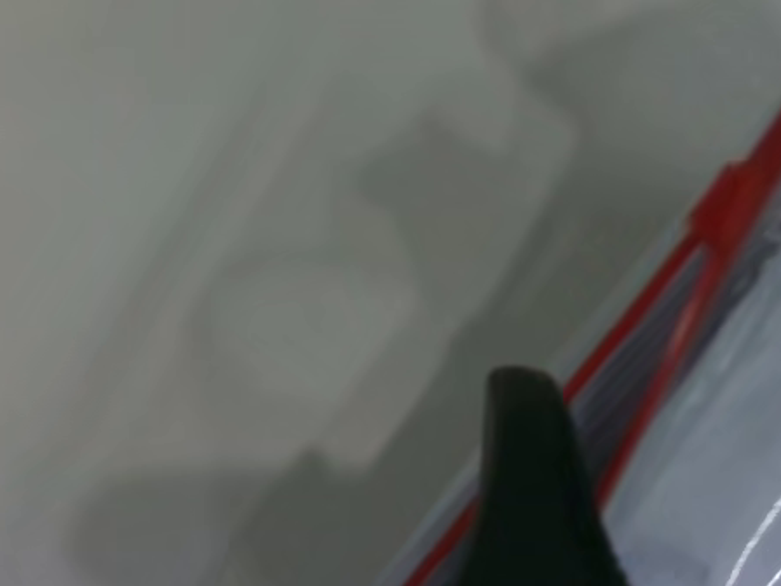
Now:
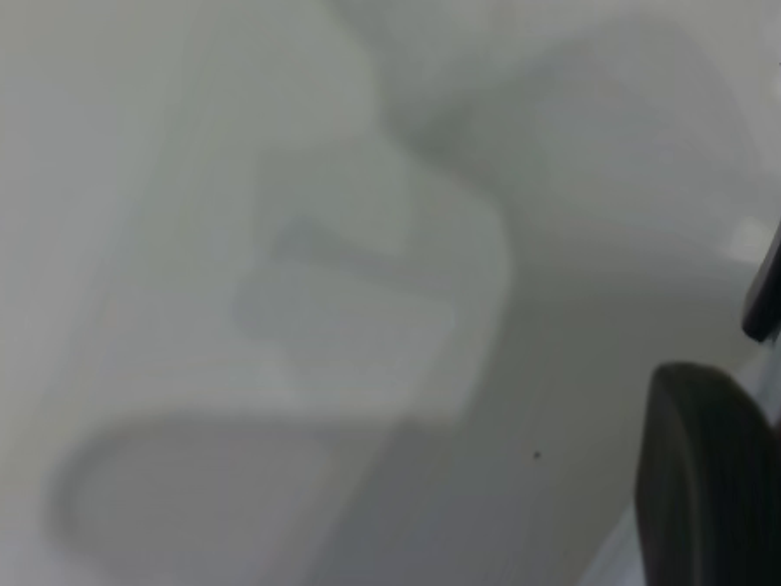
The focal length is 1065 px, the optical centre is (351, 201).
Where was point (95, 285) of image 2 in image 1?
[244, 154]
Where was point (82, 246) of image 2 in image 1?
[236, 122]
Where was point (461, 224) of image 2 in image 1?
[557, 138]
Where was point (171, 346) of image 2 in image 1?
[304, 210]
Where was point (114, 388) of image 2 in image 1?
[254, 238]
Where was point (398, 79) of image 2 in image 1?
[513, 13]
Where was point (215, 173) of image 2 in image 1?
[351, 75]
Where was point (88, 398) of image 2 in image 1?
[232, 244]
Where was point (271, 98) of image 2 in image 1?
[403, 18]
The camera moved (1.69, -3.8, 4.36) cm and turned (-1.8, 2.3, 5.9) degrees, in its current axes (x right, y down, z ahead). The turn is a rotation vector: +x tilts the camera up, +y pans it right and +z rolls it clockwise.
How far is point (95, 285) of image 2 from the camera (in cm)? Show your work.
Same point in image 1: (244, 154)
Lens distortion: small
Without the rotation = (244, 154) rotated by (1.8, -2.3, -5.9) degrees = (194, 134)
Parallax in y = 134 - 285 = -151 px
Pixels from centre = 134 - 201 = -67 px
Depth = (focal length * move down - pixels from centre * move ahead) / parallax = (1065 * (-3.8) - (-67) * 4.36) / (-151) = (-4047 - (-292.12)) / (-151) = -3754.88 / (-151) = 24.9 cm
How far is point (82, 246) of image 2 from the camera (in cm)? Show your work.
Same point in image 1: (236, 122)
Lens distortion: small
Without the rotation = (236, 122) rotated by (1.8, -2.3, -5.9) degrees = (183, 102)
Parallax in y = 102 - 246 = -144 px
Pixels from centre = 102 - 201 = -99 px
Depth = (focal length * move down - pixels from centre * move ahead) / parallax = (1065 * (-3.8) - (-99) * 4.36) / (-144) = (-4047 - (-431.64)) / (-144) = -3615.36 / (-144) = 25.1 cm
